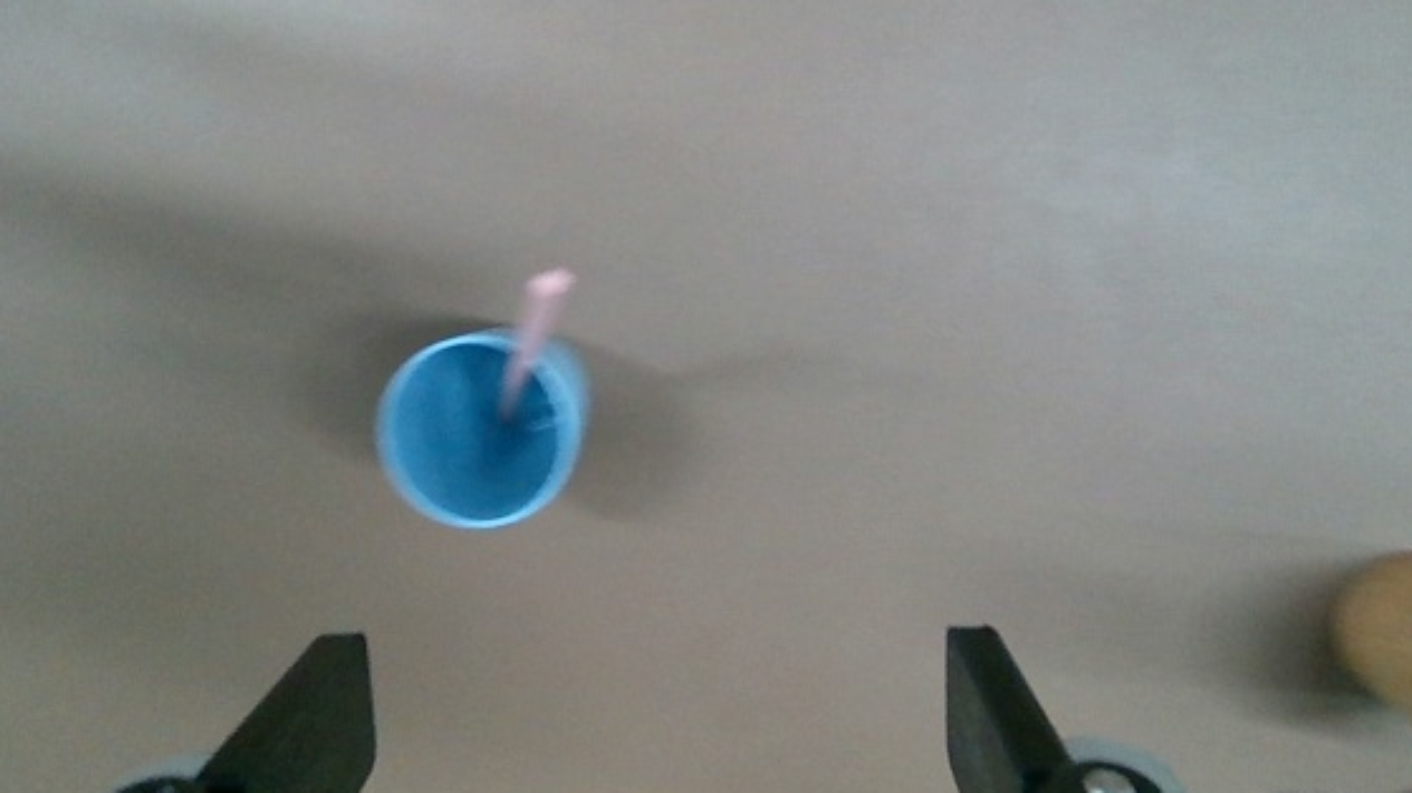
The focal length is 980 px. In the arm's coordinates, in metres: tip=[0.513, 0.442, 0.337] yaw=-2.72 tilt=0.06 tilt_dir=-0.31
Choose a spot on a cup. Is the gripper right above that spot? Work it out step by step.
Cup: at (483, 433)
Spot straight below the gripper: (726, 352)
Gap right in the image ≈ -0.118 m
Gap up in the image ≈ -0.036 m
Image right, in the arm's axes = (cos(yaw), sin(yaw)) = (cos(-2.72), sin(-2.72)) = (-0.912, -0.409)
Image up, in the arm's axes = (-sin(yaw), cos(yaw)) = (0.409, -0.912)
Move = gap right * image right + gap up * image up = -0.118 * (-0.912, -0.409) + (-0.036) * (0.409, -0.912) = (0.093, 0.081) m
Goal = tip + move = (0.513, 0.442) + (0.093, 0.081) = (0.606, 0.523) m
Length of the move = sqrt(0.093^2 + 0.081^2) = 0.123 m
Lined up (within 0.02 m)? 0.123 >= 0.02, so no
